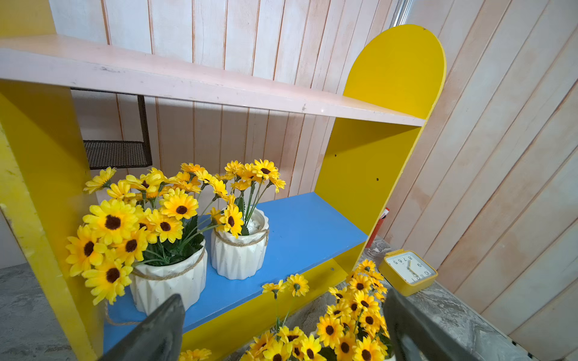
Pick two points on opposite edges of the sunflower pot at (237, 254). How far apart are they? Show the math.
Real size ≈ 8.4 cm
Opposite edges: (211, 244), (267, 244)
Size in the image = 267 - 211 = 56 px
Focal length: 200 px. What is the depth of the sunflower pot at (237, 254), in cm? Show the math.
Depth = focal length × real size / size in the image = 200 × 8.4 / 56 = 30.0 cm
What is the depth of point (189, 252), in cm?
24.7
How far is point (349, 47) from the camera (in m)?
0.645
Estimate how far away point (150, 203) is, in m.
0.235
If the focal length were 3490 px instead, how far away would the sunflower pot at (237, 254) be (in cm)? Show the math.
Depth = focal length × real size / size in the image = 3490 × 8.4 / 56 = 523.5 cm
